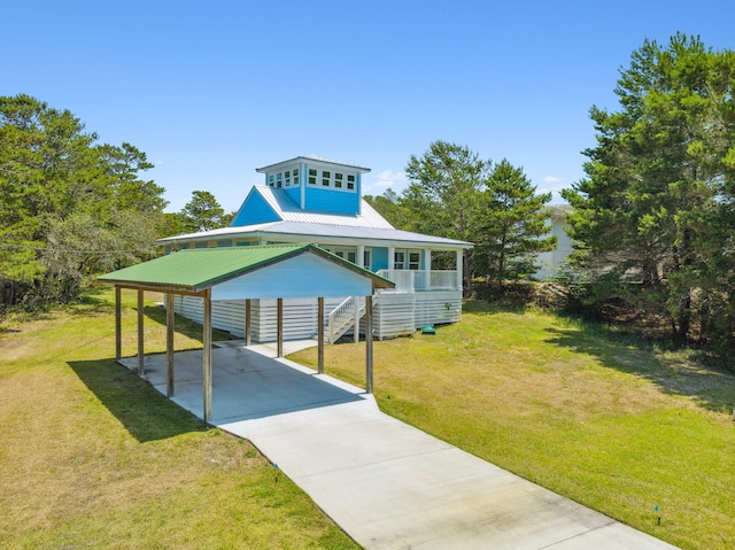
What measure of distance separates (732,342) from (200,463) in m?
18.3

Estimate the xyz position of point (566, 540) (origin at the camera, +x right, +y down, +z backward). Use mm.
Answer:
(2029, 2702, -4762)

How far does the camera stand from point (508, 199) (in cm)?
2800

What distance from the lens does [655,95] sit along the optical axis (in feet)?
58.9

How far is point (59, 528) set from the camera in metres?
4.88

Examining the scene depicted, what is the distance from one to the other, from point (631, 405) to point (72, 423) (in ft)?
36.9

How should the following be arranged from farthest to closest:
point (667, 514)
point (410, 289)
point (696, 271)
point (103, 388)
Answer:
point (410, 289) → point (696, 271) → point (103, 388) → point (667, 514)

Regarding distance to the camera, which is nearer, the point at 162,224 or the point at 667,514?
the point at 667,514

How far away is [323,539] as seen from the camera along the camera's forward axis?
470 cm

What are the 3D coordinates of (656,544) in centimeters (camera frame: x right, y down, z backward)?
(294, 275, -477)

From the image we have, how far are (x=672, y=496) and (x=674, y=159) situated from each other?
15428 millimetres

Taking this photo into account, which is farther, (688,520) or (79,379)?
(79,379)

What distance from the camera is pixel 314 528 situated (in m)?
4.89

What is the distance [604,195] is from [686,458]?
17559mm

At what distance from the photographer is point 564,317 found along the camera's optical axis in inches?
961

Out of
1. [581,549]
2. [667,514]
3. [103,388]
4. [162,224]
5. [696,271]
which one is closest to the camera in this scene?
[581,549]

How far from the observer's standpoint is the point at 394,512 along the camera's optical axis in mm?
5266

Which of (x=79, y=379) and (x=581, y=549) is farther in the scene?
(x=79, y=379)

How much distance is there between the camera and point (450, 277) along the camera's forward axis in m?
21.6

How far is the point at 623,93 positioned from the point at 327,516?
27.1 meters

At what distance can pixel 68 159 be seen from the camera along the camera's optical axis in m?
22.8

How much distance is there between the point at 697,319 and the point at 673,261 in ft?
11.1

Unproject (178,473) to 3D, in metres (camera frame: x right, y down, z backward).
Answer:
(-2.52, 2.65, -6.25)
